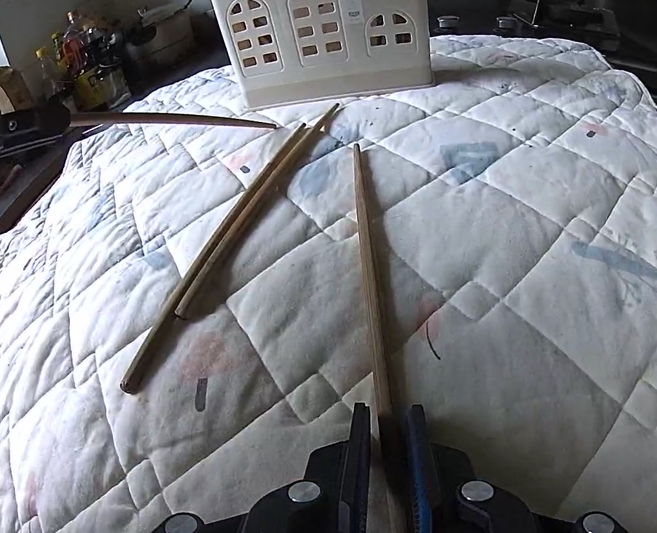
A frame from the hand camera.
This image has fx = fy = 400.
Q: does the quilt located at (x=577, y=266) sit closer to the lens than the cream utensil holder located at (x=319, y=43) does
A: yep
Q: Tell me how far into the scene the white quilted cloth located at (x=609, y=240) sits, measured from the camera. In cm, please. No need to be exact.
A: The white quilted cloth located at (x=609, y=240) sits about 16 centimetres away.
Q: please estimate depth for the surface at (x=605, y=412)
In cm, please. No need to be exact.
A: About 11 centimetres from the camera.
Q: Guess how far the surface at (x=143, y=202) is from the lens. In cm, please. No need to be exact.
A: I'd estimate 29 centimetres.
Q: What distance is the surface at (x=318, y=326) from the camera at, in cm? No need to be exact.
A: Maybe 16 centimetres.
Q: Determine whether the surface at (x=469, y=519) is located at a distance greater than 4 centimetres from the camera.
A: yep
